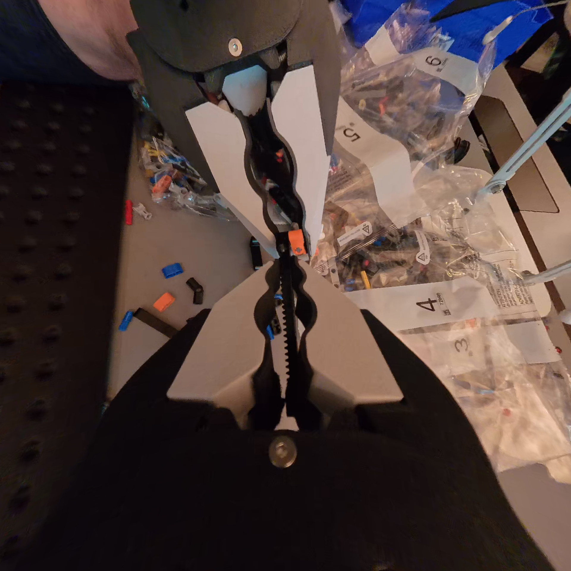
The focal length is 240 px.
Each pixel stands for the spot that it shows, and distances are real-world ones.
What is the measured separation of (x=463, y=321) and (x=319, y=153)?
7.94 inches

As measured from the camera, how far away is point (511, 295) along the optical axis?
0.869 feet

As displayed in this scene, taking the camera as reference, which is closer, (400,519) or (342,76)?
(400,519)

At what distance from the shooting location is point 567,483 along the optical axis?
0.717 ft

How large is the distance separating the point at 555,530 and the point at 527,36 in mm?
656

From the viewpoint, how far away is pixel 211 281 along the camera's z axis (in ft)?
0.706

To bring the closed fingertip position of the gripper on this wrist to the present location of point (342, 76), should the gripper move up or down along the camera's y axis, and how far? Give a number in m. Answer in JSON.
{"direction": "up", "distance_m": 0.277}

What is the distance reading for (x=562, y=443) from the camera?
0.190 m

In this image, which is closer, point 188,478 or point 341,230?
point 188,478

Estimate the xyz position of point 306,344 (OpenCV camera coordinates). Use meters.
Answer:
(0.007, 0.019, 0.079)

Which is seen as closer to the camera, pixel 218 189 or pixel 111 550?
pixel 111 550

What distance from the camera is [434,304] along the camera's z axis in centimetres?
23.0

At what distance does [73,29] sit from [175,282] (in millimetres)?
189

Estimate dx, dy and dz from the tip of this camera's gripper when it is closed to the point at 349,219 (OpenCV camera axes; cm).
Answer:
(6.1, -4.8, 7.7)

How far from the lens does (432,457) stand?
0.171 feet

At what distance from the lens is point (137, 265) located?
0.204 meters

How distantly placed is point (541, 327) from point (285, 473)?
0.337 metres

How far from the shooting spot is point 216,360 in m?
0.073

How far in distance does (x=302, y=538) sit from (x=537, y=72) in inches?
111.94

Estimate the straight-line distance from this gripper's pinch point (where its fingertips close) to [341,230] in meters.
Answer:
0.100

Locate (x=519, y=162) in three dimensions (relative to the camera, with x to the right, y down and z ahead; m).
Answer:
(0.287, -0.151, 0.294)

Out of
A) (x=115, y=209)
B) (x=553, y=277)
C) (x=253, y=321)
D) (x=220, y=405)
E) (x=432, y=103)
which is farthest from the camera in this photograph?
(x=432, y=103)

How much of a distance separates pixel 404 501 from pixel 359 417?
0.061ft

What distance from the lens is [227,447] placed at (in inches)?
1.96

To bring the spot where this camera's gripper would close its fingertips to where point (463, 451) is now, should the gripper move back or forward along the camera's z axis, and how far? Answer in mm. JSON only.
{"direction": "back", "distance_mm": 99}

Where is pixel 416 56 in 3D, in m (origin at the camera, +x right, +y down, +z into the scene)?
(0.177, -0.311, 0.325)

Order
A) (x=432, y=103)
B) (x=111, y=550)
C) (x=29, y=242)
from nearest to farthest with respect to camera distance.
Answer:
(x=111, y=550) < (x=29, y=242) < (x=432, y=103)
